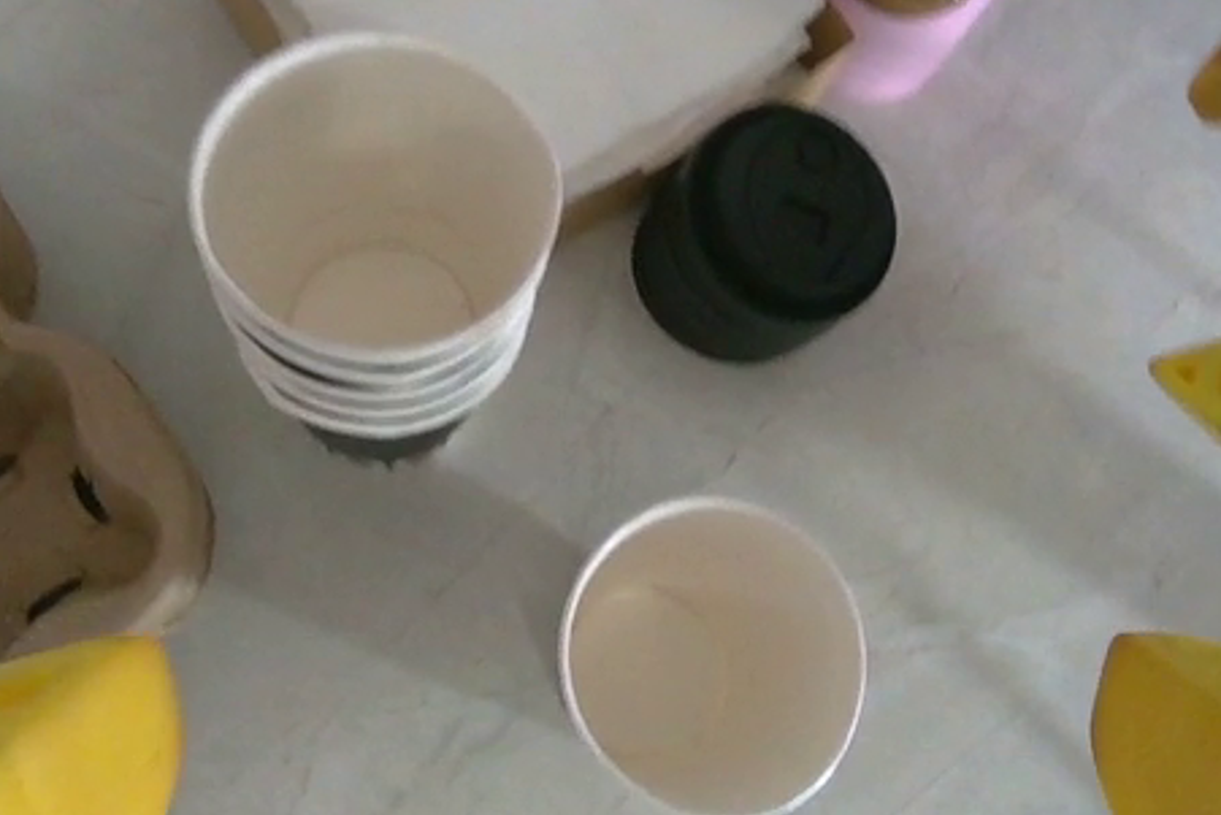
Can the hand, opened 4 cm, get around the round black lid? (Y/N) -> N
